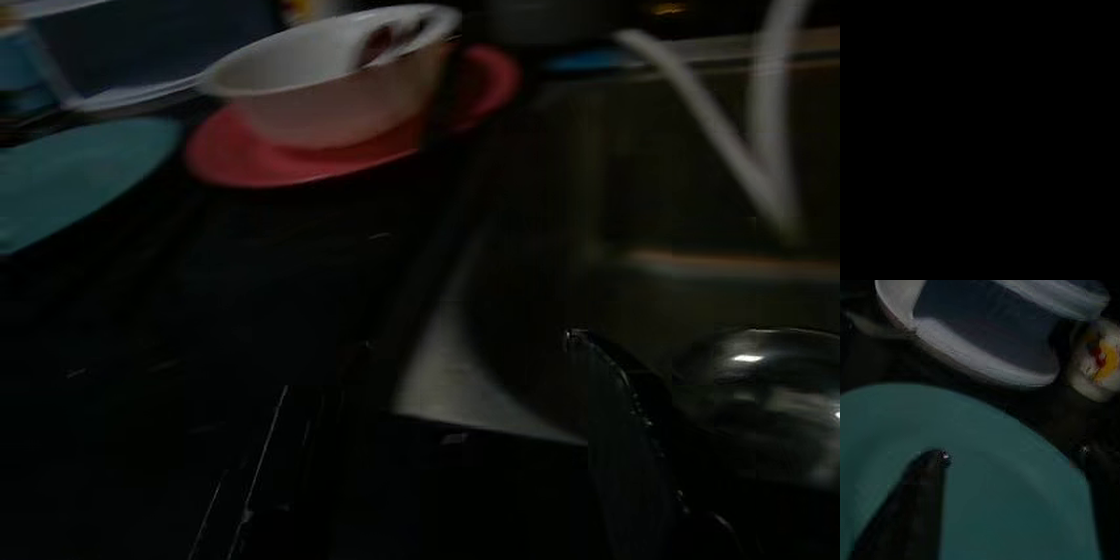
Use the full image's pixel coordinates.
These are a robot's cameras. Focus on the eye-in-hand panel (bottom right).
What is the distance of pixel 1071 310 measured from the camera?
38.6 centimetres

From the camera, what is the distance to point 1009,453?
319 mm

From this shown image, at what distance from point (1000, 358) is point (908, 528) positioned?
1.174ft

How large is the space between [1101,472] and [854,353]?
27.9 cm

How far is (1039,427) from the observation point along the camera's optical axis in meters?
0.393

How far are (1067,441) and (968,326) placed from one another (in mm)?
156

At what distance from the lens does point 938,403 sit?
1.020ft

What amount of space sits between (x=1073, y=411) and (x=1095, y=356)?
0.078 m

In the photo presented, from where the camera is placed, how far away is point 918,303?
0.388 metres

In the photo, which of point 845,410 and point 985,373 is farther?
point 985,373

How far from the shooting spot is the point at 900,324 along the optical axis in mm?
395

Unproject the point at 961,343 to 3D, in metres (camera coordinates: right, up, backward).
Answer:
(-0.018, 0.075, -0.408)

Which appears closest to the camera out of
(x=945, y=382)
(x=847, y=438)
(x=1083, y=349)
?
(x=847, y=438)

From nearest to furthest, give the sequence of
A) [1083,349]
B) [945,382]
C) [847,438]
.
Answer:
[847,438]
[945,382]
[1083,349]

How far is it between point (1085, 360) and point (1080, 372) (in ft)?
0.054

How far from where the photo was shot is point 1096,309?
0.406 metres

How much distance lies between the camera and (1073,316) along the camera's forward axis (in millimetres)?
395

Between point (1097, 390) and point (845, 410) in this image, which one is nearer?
point (845, 410)

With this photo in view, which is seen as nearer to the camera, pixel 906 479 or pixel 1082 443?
pixel 906 479

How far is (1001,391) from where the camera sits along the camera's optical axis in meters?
0.413

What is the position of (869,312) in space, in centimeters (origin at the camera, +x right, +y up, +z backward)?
(-10.4, 10.2, -39.4)

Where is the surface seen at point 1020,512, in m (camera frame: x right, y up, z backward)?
(0.027, -0.061, -0.281)

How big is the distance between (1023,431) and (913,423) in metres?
0.096
